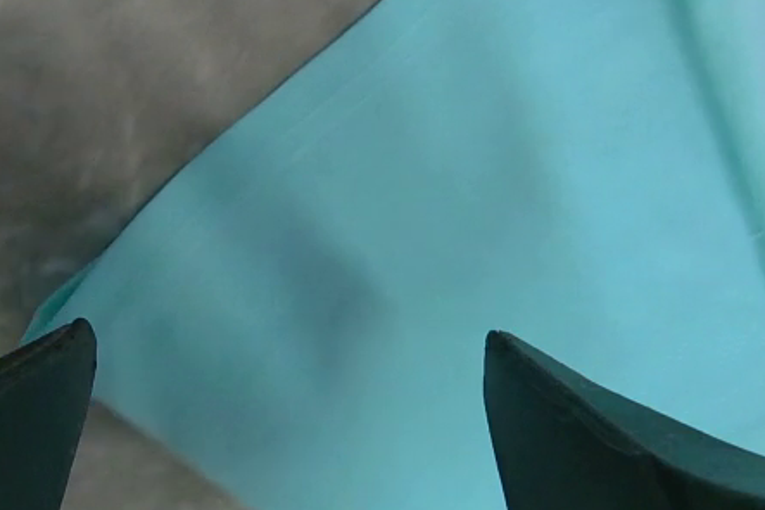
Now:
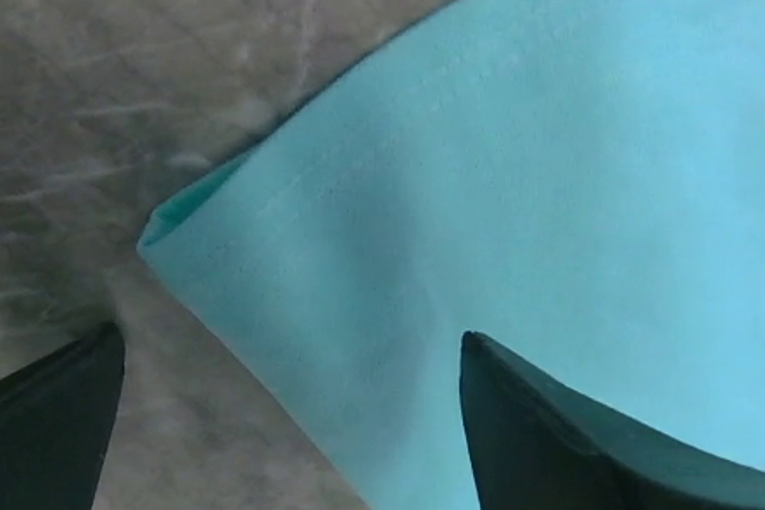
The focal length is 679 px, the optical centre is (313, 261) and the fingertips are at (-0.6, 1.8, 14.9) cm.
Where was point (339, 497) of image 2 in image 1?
out of view
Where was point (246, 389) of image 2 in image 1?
[144, 447]
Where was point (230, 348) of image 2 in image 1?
[121, 413]
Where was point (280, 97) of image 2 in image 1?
[121, 207]
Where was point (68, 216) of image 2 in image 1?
out of view
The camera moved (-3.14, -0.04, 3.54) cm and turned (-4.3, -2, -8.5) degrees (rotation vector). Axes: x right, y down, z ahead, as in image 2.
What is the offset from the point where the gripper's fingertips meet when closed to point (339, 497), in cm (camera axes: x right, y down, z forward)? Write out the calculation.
Same point in image 1: out of view, so can't triangulate
Estimated depth ~ 20.2 cm
Right of the camera = (x - centre x) * depth / focal length = (339 - 313) * 20.2 / 679 = 0.8 cm
Down from the camera = (y - centre y) * depth / focal length = (497 - 261) * 20.2 / 679 = 7.0 cm
From the fingertips = (right, down, depth) - fingertips = (0.8, 7.0, 20.2) - (-0.6, 1.8, 14.9) = (1.4, 5.2, 5.3) cm
Between the fingers? no
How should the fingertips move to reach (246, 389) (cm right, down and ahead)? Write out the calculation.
Same point in image 1: (144, 447)
Lens distortion: small
Corrected for the turn = (144, 447) rotated by (4.3, 2, 8.5) degrees = (150, 368)
Shift in x = 150 - 246 = -96 px
Pixels from centre = 150 - 313 = -163 px
Depth = (focal length * move right - pixels from centre * move ahead) / shift = (679 * (-3.14) - (-163) * 3.54) / (-96) = (-2132.06 - (-577.02)) / (-96) = -1555.04 / (-96) = 16.2 cm
Right of the camera = (x - centre x) * depth / focal length = (246 - 313) * 16.2 / 679 = -1.6 cm
Down from the camera = (y - centre y) * depth / focal length = (389 - 261) * 16.2 / 679 = 3.1 cm
From the fingertips = (right, down, depth) - fingertips = (-1.6, 3.1, 16.2) - (-0.6, 1.8, 14.9) = (-1.0, 1.3, 1.3) cm
Between the fingers? maybe
